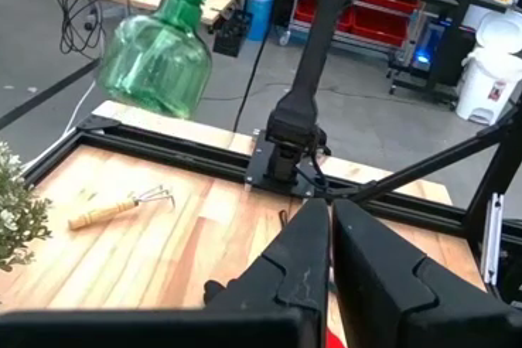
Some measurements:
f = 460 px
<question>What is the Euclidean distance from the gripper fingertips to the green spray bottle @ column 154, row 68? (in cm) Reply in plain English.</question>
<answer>27.6 centimeters from the fingertips.</answer>
